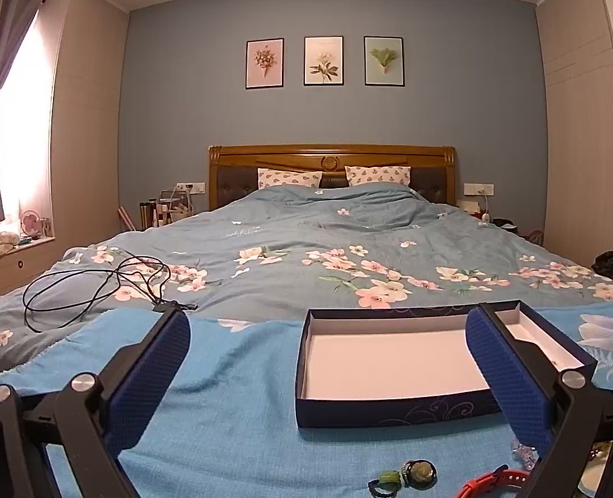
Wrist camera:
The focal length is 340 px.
Query: Measure the straight-line distance from the spot at [463, 291] to the spot at [287, 170]. I need it in m.
Result: 1.81 metres
Query: how far away is the spot at [511, 225] from the camera in this shot
I need it in m.
Result: 2.25 metres
Query: Less than 0.3 metres from the camera: is that where the spot at [463, 291] is? Answer yes or no.
Result: no
Query: Distance from camera: which is greater, the spot at [287, 170] or the spot at [515, 245]?
Result: the spot at [287, 170]
Query: Please report the distance between the lens and the spot at [573, 253]. I need it in m.
Result: 1.92 metres
Query: quick check: the spot at [319, 301] or the spot at [549, 91] closer to cam?
Result: the spot at [319, 301]
